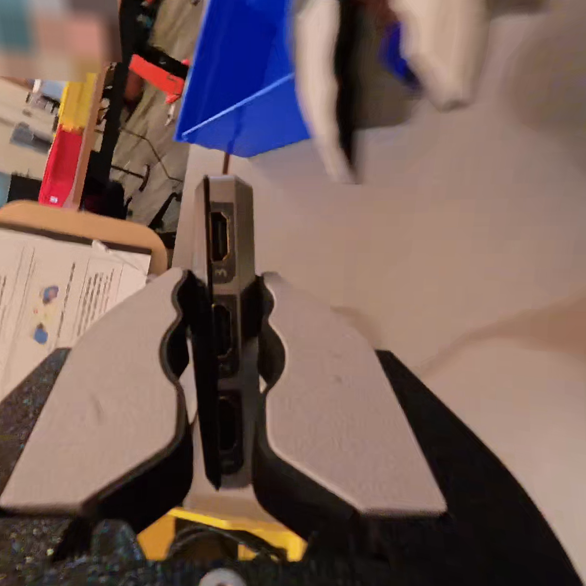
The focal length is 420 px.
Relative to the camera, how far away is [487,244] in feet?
0.956

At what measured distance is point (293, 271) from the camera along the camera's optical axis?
0.445 m

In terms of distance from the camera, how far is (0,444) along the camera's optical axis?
6.3cm

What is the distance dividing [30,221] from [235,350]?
0.505 metres

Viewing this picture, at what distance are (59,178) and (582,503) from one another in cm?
194.4

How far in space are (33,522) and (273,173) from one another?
503mm

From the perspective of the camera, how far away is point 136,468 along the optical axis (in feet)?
0.206

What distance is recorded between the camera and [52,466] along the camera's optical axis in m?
0.061

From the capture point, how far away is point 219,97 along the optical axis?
0.560 metres

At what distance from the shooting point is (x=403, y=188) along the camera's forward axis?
0.355 meters

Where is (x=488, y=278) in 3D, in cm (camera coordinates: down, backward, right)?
(-0.8, -28.5, 11.7)

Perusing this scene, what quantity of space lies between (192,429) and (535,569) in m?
0.499

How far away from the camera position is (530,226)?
0.897 feet

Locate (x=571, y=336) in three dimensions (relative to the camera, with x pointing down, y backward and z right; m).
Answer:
(0.024, -0.244, 0.140)

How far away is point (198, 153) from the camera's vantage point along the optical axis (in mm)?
746

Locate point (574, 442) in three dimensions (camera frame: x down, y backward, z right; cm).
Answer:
(7.5, -23.1, 13.5)
